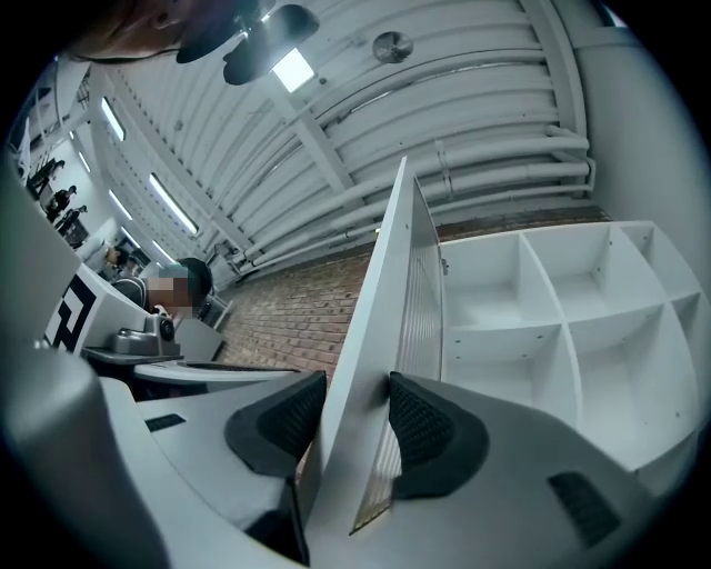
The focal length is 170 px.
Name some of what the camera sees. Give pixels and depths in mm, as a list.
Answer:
- cabinet door (372,333): 105 mm

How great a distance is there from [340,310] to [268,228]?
1828mm

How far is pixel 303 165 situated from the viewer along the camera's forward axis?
1.346m

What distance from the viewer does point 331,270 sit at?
142.0 cm

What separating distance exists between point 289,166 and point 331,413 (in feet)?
6.321

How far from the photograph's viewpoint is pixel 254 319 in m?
1.564

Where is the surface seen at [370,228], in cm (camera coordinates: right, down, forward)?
(11.5, -46.4, 126.2)

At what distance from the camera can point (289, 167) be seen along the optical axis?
4.543 feet

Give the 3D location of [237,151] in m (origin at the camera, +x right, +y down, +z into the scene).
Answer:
(-1.276, -1.469, 1.283)

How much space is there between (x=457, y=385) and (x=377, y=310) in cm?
53.5

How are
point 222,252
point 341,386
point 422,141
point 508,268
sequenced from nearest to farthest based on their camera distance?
point 341,386 → point 508,268 → point 422,141 → point 222,252

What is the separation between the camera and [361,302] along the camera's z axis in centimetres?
11.1

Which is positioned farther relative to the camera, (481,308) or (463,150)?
(463,150)

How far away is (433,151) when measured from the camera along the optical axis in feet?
3.329

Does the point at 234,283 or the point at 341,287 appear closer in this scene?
the point at 341,287

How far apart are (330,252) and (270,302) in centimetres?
80.4

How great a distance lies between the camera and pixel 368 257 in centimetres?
128.2

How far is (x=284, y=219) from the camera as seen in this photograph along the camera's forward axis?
6.301 feet
